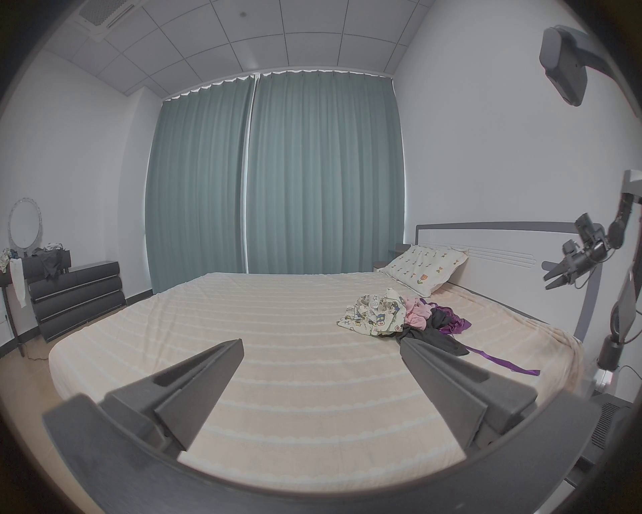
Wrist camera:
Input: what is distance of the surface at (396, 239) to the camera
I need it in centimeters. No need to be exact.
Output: Roughly 192cm.
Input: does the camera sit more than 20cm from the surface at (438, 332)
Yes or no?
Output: Yes.
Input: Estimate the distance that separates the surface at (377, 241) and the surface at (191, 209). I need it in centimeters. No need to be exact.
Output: Roughly 225cm.
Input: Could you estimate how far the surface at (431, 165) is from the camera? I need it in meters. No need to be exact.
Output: Roughly 1.26m.
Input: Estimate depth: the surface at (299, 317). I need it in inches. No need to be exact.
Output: Roughly 29in.
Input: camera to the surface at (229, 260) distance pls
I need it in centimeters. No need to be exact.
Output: Roughly 185cm.
